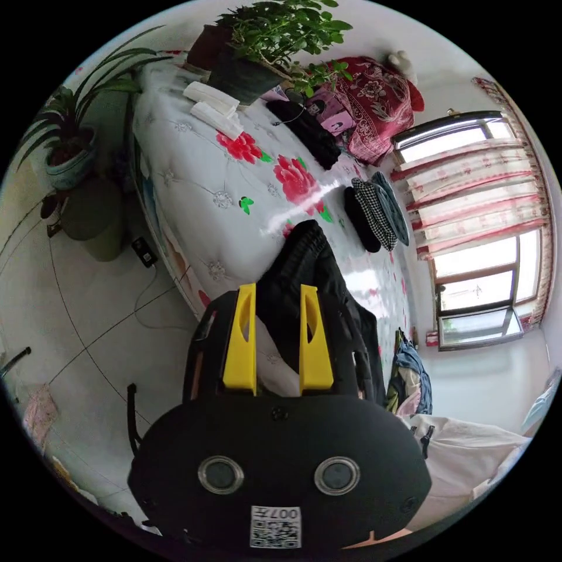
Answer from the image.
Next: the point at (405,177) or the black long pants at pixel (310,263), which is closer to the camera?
black long pants at pixel (310,263)

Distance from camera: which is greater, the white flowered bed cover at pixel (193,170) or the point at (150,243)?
point at (150,243)

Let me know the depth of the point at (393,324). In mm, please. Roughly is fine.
1135

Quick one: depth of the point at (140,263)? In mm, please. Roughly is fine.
815

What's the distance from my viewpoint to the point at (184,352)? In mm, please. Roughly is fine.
907

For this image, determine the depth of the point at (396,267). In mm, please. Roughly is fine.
1581

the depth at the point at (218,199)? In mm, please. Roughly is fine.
276

